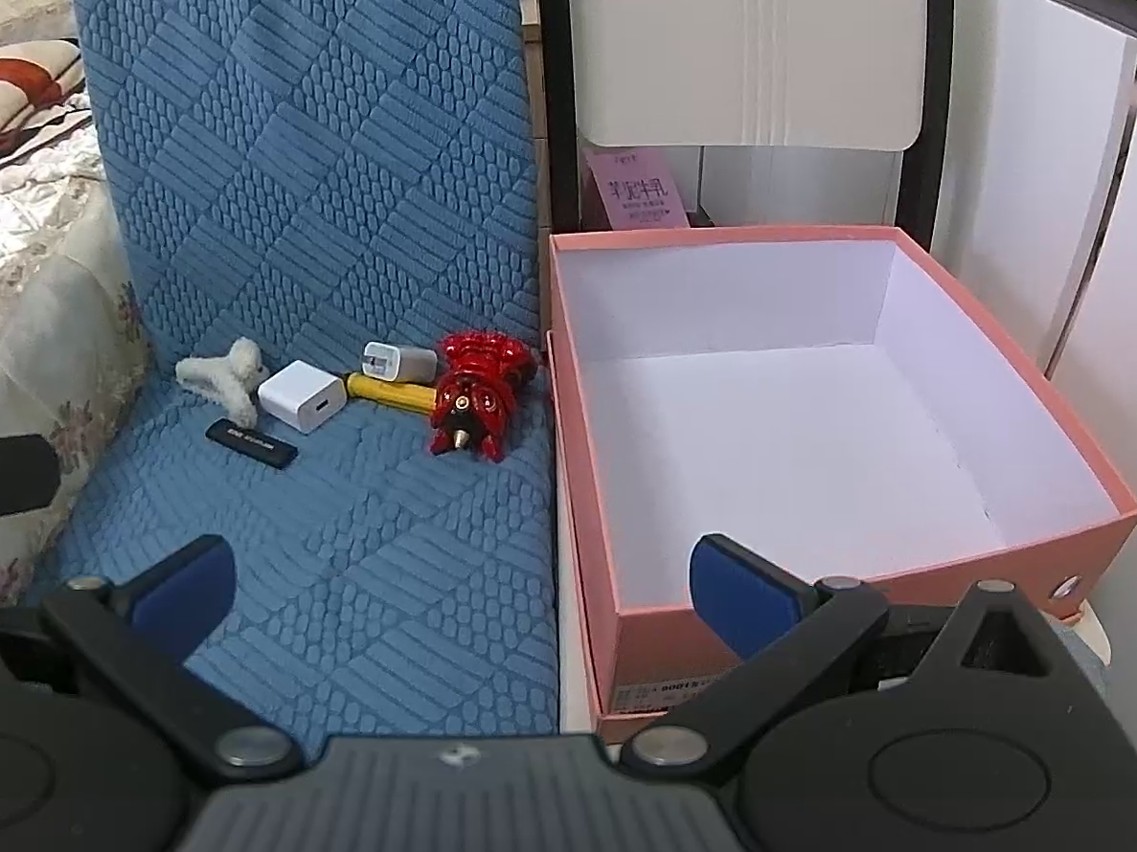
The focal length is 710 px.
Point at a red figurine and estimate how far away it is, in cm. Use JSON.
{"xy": [476, 393], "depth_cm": 47.6}
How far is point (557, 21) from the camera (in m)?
0.42
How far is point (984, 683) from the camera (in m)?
0.06
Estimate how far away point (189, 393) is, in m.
0.58
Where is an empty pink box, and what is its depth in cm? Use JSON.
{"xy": [816, 403], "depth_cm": 46.5}
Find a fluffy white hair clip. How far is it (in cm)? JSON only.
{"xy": [222, 376], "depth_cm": 55.1}
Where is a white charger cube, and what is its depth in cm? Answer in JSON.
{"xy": [299, 393], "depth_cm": 52.8}
